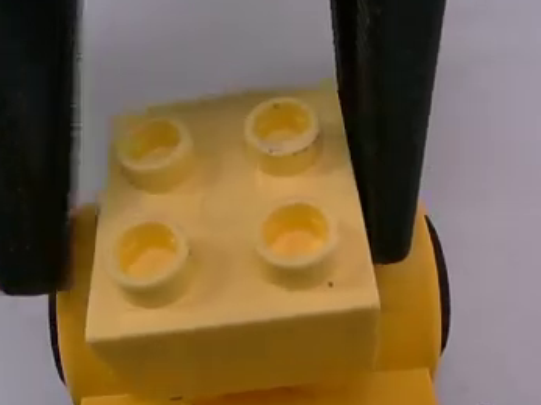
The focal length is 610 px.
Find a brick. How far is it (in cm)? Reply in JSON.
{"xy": [231, 232], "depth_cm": 7.4}
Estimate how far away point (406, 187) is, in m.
0.076
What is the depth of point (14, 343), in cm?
11.6
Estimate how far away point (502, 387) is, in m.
0.107
